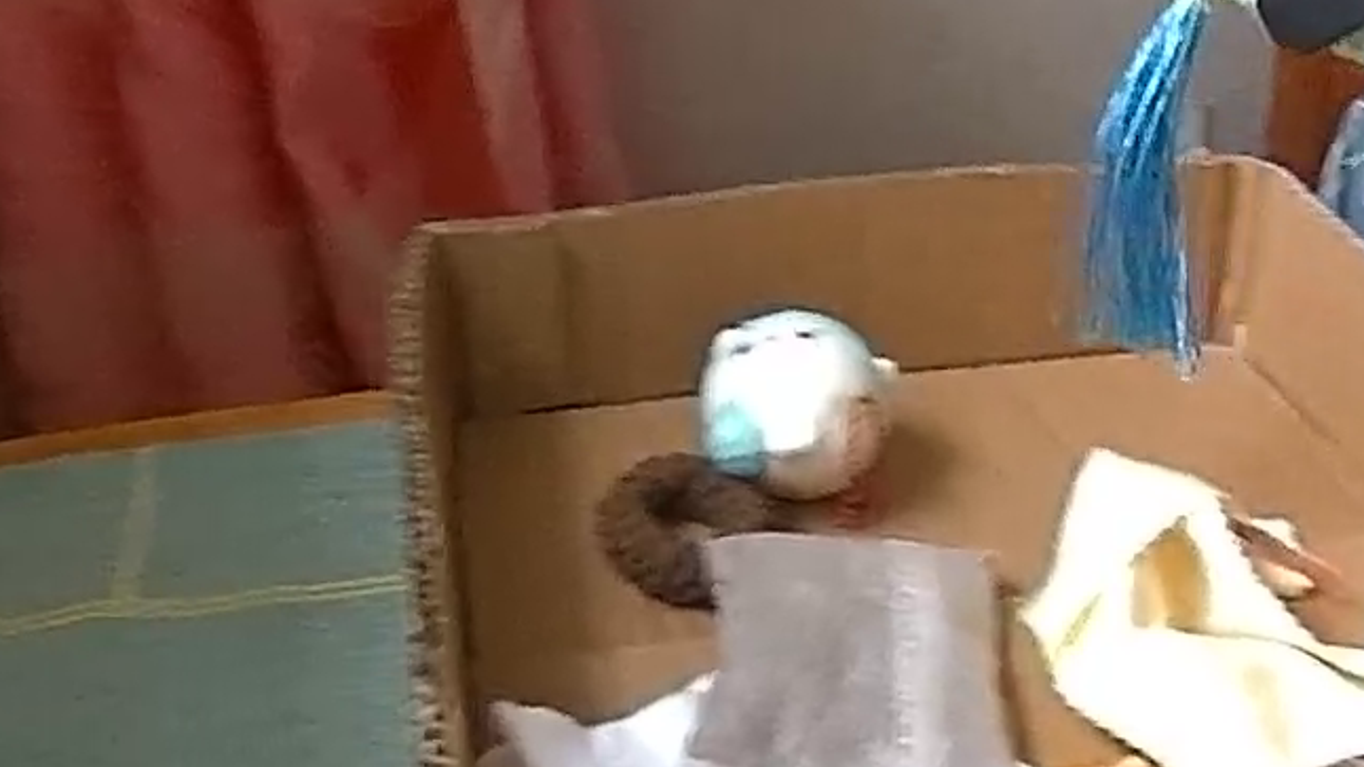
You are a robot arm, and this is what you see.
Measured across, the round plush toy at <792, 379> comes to 1.8 inches.
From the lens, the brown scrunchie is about 15.1 inches away.
